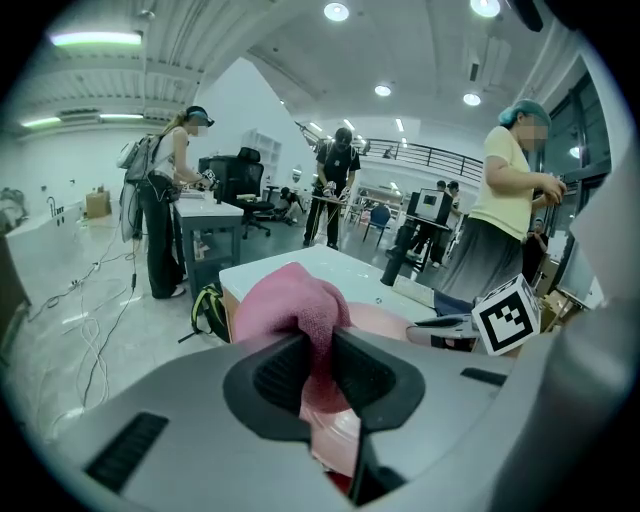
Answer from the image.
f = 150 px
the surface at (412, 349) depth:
6 centimeters
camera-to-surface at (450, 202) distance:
187 centimeters
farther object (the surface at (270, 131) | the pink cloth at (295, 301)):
the surface at (270, 131)
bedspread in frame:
N
